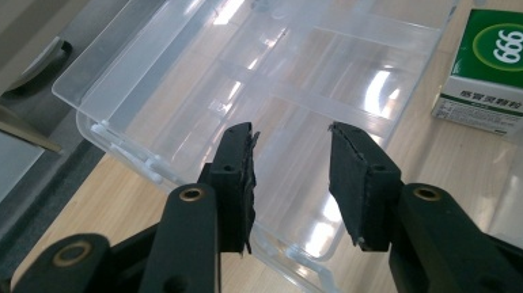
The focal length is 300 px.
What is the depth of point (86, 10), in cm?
178.2
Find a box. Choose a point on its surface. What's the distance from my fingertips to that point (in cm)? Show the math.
Where the fingertips would meet: pixel (287, 149), depth: about 11.4 cm
Box: pixel (496, 86), depth: about 24.8 cm
Forward = object depth - fingertip depth = 24.8 - 11.4 = 13.4 cm
Right of the fingertips: about 18.9 cm
Down from the fingertips: about -4.4 cm
Distance = sqrt(forward^2 + right^2 + down^2) = sqrt(13.4^2 + 18.9^2 + (-4.4)^2) = 23.6 cm
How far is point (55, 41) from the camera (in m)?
1.589
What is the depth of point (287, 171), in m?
0.350
